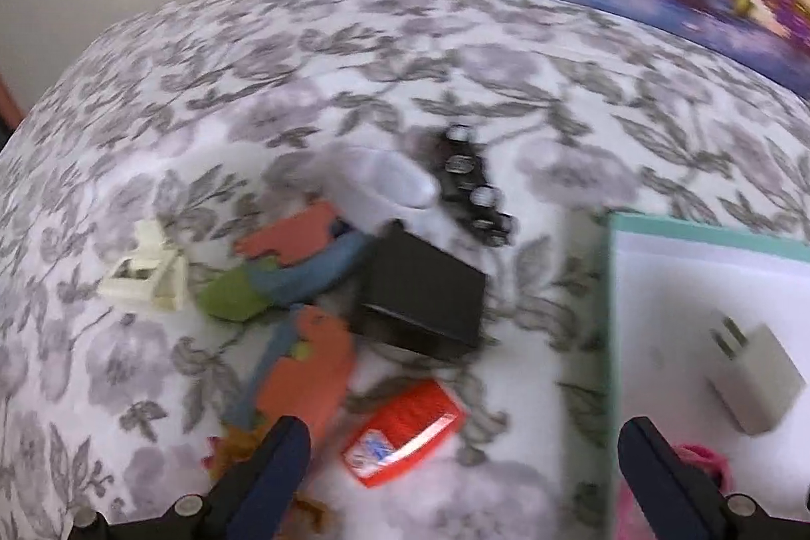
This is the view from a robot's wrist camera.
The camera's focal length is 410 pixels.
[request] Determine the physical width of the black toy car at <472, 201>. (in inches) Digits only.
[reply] 1.0
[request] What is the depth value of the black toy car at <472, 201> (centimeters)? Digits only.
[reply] 18.6
